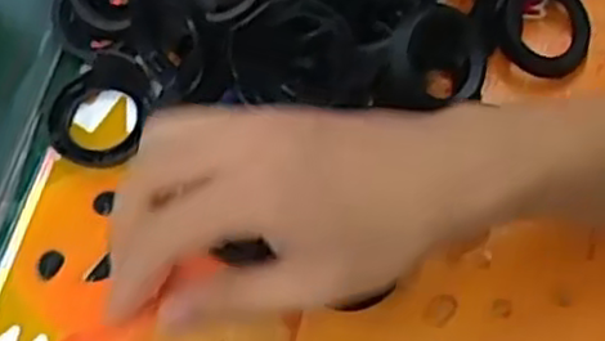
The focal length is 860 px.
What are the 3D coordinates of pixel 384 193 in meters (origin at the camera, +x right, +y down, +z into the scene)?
(0.034, 0.009, 0.349)

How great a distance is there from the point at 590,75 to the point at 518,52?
0.049m

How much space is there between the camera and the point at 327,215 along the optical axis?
0.347 metres

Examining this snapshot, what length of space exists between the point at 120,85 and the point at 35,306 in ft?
0.445

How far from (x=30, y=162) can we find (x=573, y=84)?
32.0 centimetres

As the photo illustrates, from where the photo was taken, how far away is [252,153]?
34.6 centimetres

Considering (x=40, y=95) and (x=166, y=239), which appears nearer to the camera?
(x=166, y=239)

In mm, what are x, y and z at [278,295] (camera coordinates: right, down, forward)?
(-9, 52, 360)

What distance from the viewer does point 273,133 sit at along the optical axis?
355mm

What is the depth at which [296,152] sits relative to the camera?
13.64 inches

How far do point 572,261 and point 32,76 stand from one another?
347 millimetres

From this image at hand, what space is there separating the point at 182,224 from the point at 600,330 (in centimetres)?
22.6

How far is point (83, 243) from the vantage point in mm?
487

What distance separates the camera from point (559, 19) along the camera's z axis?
51.3cm

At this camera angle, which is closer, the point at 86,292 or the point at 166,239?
the point at 166,239

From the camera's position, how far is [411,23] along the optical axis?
43.6 centimetres

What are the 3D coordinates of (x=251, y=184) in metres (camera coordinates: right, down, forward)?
(-0.020, 0.006, 0.342)

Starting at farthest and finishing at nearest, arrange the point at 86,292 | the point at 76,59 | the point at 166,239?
the point at 76,59 > the point at 86,292 > the point at 166,239

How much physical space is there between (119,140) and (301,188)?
0.194 metres

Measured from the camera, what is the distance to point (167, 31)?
488 millimetres

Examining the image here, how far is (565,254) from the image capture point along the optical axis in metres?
0.448

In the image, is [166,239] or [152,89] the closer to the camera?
[166,239]

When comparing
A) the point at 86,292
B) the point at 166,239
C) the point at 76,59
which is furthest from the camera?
the point at 76,59
